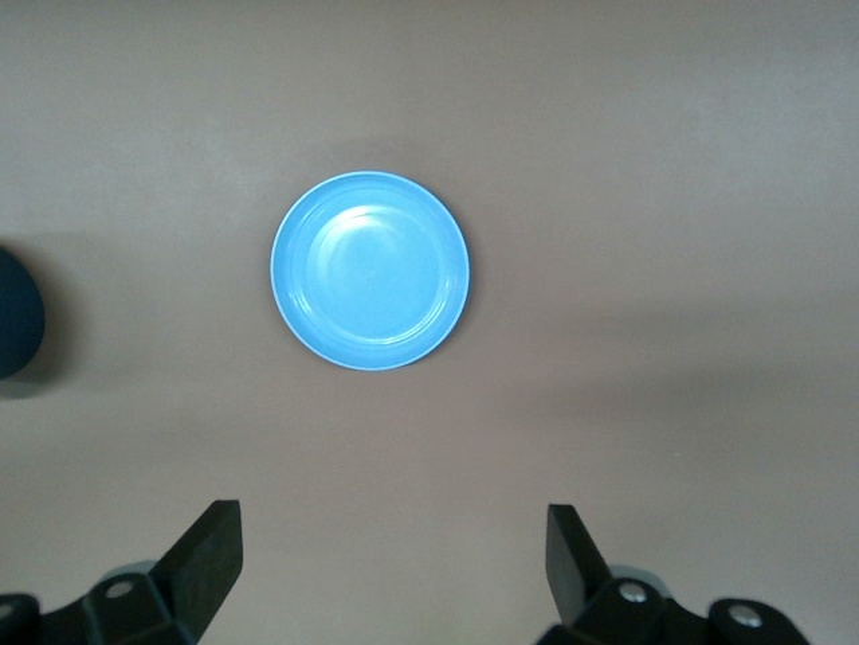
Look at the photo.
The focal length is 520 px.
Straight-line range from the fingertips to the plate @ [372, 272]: 15.4in.
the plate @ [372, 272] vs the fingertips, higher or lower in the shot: Higher.
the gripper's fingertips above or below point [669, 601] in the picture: Above.
